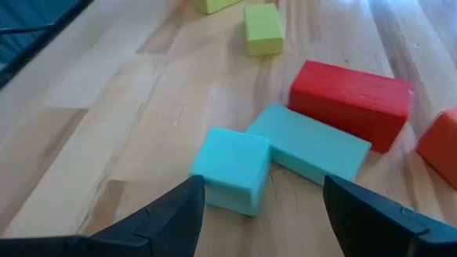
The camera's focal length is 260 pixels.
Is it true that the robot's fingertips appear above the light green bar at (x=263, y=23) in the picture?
No.
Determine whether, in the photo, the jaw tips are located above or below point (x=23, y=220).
The jaw tips appear above point (x=23, y=220) in the photo.
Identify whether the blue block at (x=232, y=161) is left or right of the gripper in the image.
Easy: left.
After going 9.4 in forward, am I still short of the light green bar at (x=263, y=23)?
No.
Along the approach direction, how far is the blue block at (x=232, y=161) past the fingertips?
Estimated 0.3 in.
